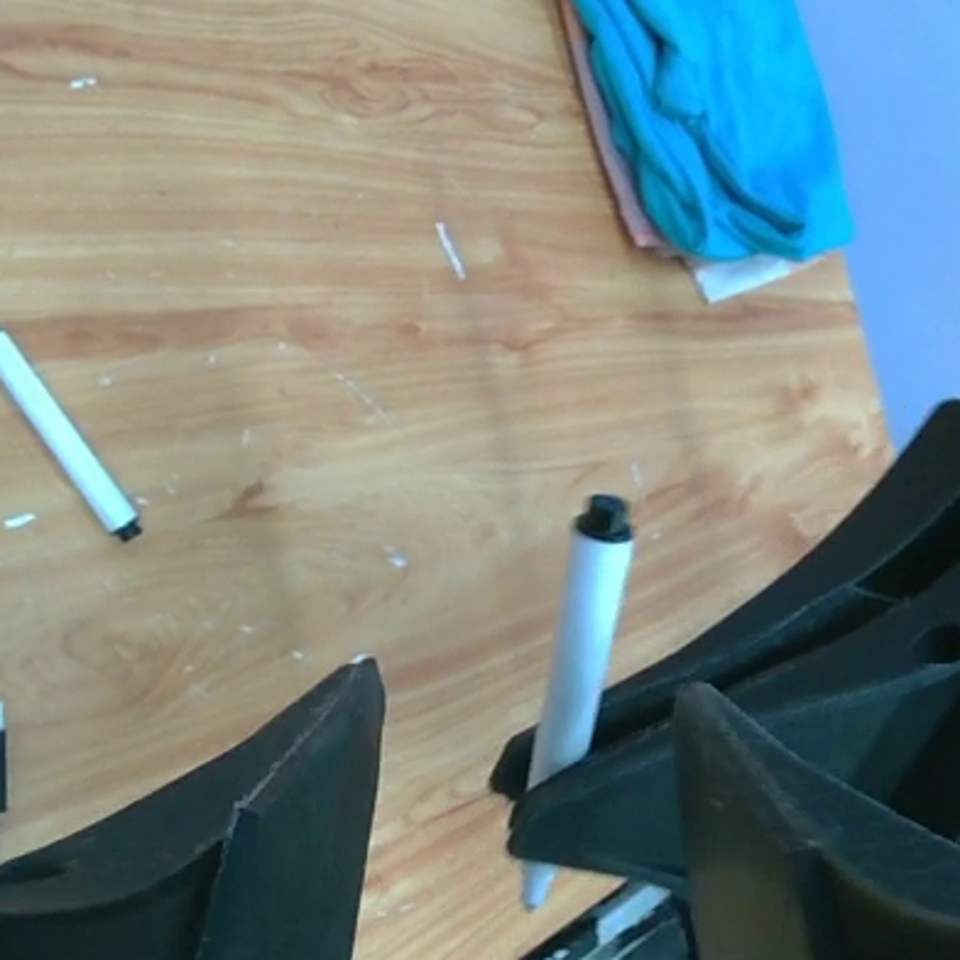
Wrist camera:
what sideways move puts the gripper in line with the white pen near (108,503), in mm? left by 132mm
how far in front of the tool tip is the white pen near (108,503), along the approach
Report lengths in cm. 12.2cm
